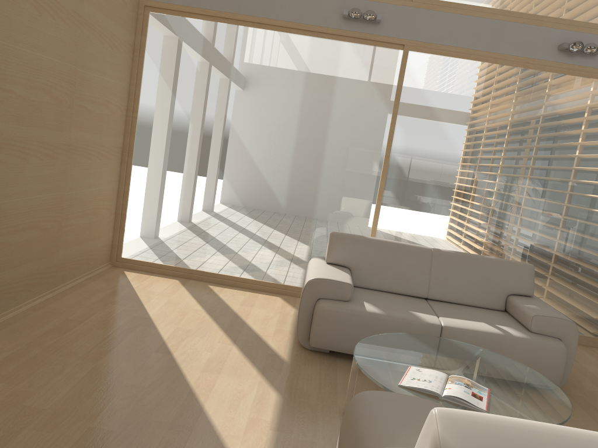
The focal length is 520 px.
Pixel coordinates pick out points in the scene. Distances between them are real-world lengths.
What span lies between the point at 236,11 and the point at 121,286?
2853 mm

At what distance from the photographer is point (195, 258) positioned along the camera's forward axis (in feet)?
17.7

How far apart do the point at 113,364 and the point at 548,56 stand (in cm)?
464

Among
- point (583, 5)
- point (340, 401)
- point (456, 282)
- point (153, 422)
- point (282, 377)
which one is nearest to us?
point (153, 422)

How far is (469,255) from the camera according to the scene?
174 inches

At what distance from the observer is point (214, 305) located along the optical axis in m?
4.65

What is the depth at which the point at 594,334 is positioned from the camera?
17.2 feet

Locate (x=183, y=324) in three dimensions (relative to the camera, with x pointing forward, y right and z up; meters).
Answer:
(4.07, -0.91, -0.79)

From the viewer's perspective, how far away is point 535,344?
12.2 feet

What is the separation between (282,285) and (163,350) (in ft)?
6.64

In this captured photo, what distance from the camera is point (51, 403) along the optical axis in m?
2.66

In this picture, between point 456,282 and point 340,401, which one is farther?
point 456,282

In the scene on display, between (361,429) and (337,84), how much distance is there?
12.8 ft

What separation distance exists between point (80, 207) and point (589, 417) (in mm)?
4286

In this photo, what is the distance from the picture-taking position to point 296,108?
5.15 metres

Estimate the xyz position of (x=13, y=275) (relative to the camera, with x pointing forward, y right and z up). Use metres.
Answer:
(3.68, -2.03, -0.37)

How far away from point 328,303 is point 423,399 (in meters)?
1.77

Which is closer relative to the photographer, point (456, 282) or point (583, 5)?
point (456, 282)

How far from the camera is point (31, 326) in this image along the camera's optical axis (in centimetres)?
358

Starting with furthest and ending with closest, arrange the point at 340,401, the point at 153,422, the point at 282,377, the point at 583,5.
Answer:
the point at 583,5, the point at 282,377, the point at 340,401, the point at 153,422

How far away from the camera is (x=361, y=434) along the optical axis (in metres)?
1.78

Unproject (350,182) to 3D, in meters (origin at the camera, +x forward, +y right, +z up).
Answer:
(5.22, 0.52, 0.42)

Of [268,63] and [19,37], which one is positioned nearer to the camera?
[19,37]
